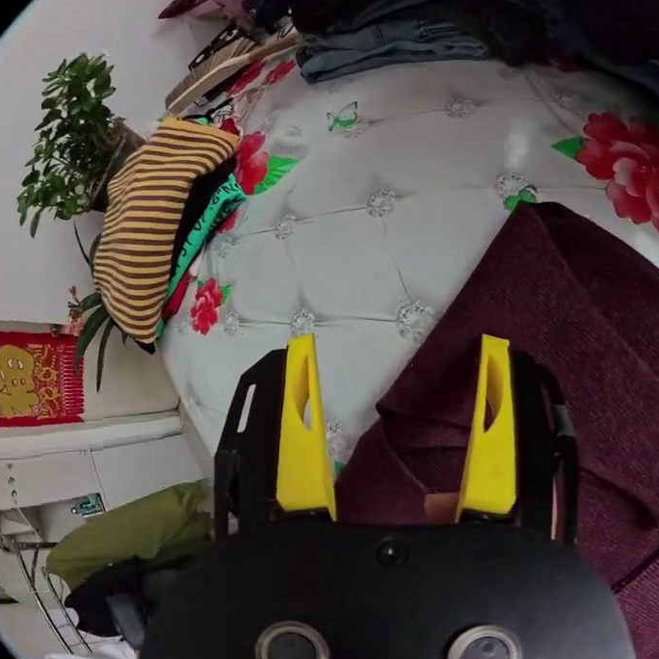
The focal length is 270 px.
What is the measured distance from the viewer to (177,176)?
322mm

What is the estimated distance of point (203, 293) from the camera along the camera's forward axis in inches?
16.29

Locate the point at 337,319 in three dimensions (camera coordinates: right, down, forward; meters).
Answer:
(0.008, -0.010, 0.276)

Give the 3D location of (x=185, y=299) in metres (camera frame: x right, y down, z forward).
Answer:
(-0.253, -0.053, 0.443)

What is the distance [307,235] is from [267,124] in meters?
0.271

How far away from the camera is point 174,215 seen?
0.344 meters

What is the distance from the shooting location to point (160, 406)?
6.819 feet

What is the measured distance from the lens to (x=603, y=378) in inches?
4.93

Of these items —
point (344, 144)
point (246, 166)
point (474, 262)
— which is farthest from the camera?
point (246, 166)

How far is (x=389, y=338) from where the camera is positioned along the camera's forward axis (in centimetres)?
24.4

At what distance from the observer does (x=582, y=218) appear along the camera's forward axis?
0.478ft

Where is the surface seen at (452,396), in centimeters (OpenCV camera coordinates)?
(9.0, 5.0, 18.1)

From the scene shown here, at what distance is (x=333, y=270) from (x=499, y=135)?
0.750 ft

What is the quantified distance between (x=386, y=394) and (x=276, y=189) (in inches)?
12.23

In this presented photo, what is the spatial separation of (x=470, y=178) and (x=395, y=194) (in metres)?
0.078

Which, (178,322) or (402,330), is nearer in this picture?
(402,330)

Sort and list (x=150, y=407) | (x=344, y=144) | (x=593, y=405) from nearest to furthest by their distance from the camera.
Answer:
(x=593, y=405) → (x=344, y=144) → (x=150, y=407)

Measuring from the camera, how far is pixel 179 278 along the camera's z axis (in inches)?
16.42

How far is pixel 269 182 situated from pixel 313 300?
8.07 inches

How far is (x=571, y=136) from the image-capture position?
153 mm

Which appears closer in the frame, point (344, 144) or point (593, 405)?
point (593, 405)

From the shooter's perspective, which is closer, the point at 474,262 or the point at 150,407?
the point at 474,262

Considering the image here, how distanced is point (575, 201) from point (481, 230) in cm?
9.7
